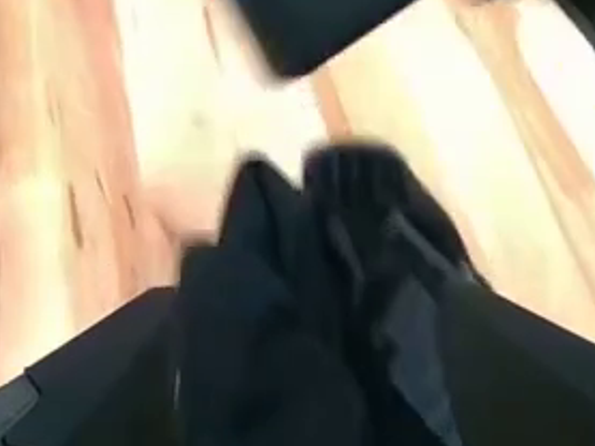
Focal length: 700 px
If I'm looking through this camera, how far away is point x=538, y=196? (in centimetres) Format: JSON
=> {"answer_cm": 31.3}
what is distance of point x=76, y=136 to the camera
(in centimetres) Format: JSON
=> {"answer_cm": 33.5}
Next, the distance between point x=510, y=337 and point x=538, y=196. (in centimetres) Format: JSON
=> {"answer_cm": 24.2}
